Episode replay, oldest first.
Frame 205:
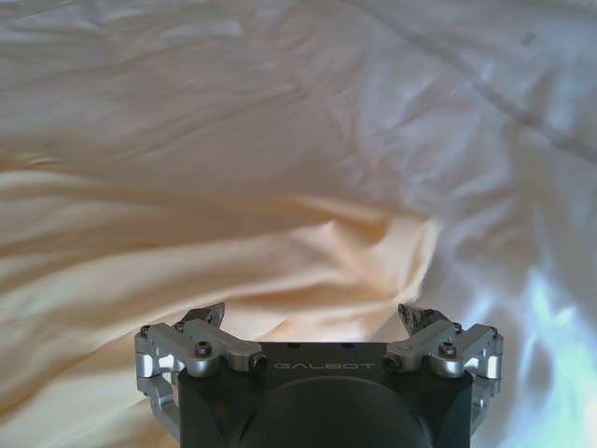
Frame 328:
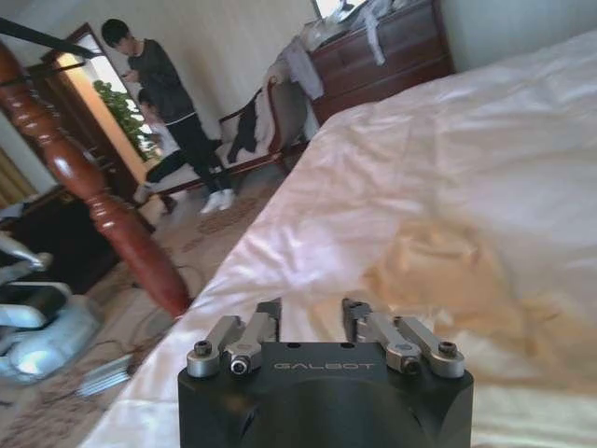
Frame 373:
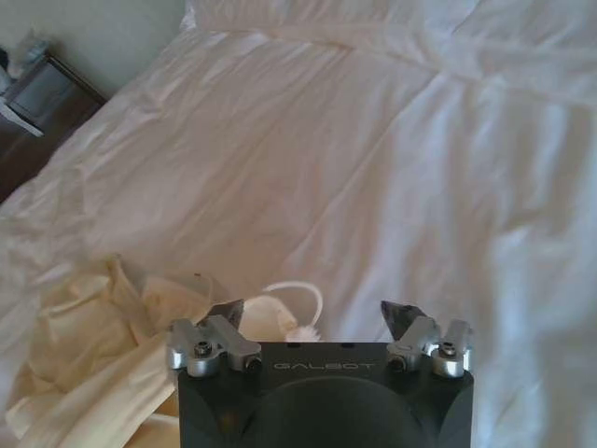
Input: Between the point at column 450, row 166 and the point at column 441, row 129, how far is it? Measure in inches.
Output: 1.7 in
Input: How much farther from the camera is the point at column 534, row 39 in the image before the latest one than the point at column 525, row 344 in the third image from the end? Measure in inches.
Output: 101.1 in
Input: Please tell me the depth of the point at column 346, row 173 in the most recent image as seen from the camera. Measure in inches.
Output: 14.1 in
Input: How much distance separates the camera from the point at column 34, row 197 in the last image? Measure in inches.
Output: 48.6 in
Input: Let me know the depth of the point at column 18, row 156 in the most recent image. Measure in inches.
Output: 100.8 in
